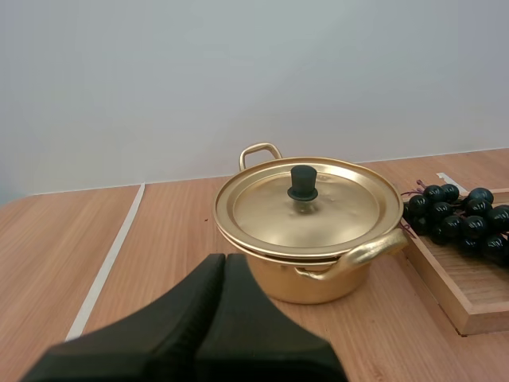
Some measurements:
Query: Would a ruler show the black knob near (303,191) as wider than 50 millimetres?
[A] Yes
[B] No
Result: B
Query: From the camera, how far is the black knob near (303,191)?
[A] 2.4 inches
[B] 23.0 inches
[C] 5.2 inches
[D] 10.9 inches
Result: D
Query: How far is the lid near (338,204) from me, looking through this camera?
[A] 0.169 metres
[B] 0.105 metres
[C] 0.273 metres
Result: C
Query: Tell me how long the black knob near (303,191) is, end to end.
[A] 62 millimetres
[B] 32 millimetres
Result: B
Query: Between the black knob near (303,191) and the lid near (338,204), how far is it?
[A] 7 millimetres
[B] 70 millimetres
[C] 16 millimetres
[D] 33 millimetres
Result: D
